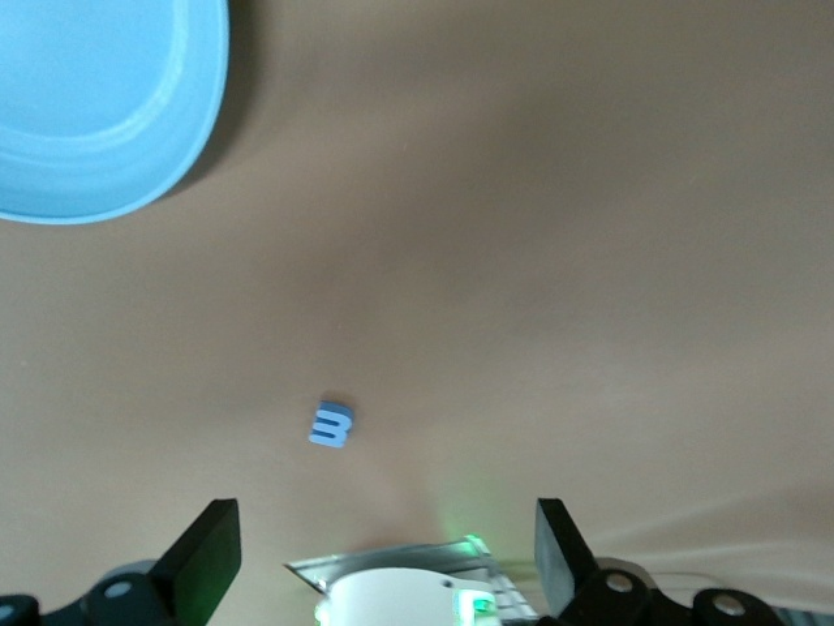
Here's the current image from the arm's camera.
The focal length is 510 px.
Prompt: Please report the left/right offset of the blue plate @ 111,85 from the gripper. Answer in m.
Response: 0.116 metres left, roughly.

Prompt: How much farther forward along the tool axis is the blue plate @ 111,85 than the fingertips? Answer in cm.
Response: Around 5.3 centimetres forward.

